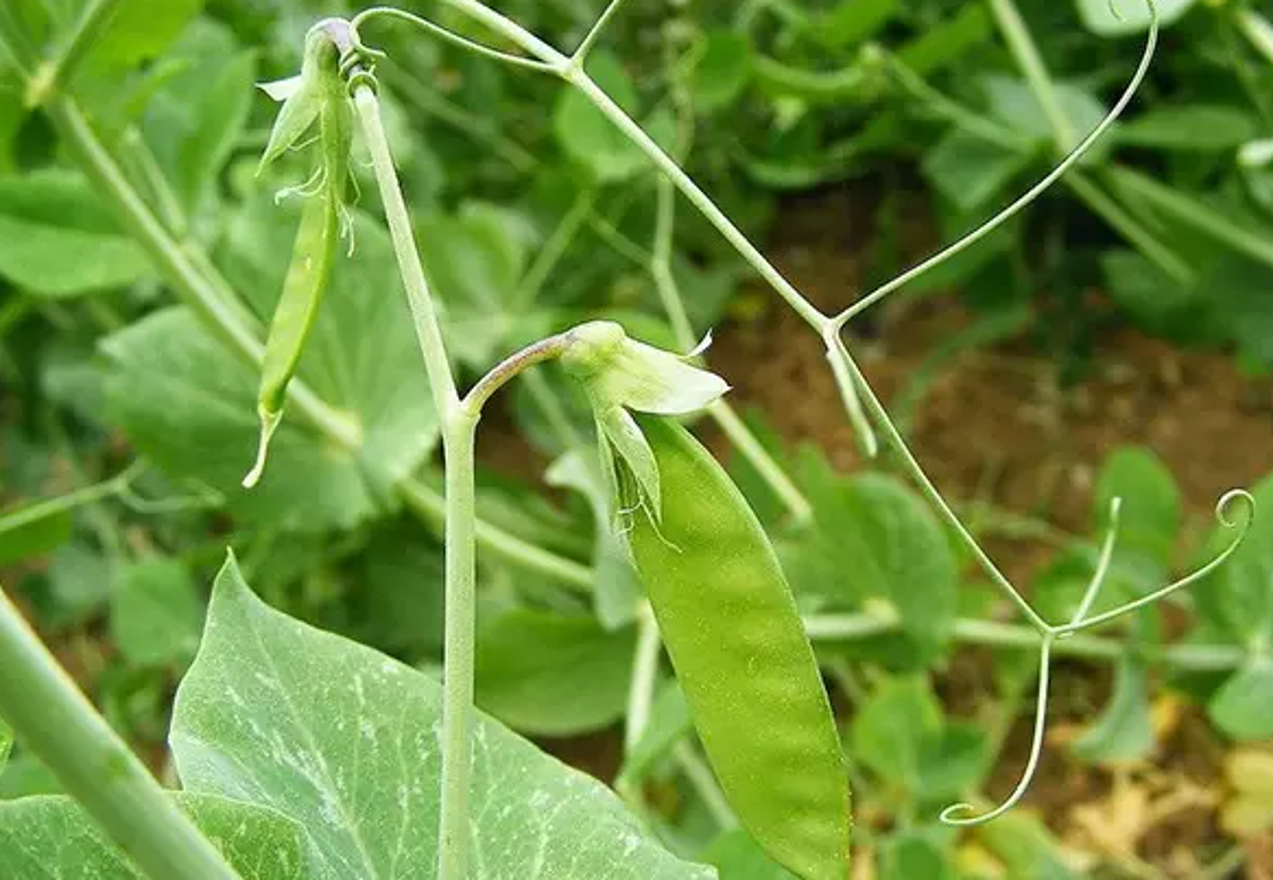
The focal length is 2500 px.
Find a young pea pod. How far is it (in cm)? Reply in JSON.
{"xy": [313, 226], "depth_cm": 27.7}
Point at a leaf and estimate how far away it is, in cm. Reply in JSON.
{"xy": [339, 365], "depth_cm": 45.6}
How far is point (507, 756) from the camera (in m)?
0.29
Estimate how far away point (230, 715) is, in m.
0.28
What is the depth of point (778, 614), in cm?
26.5
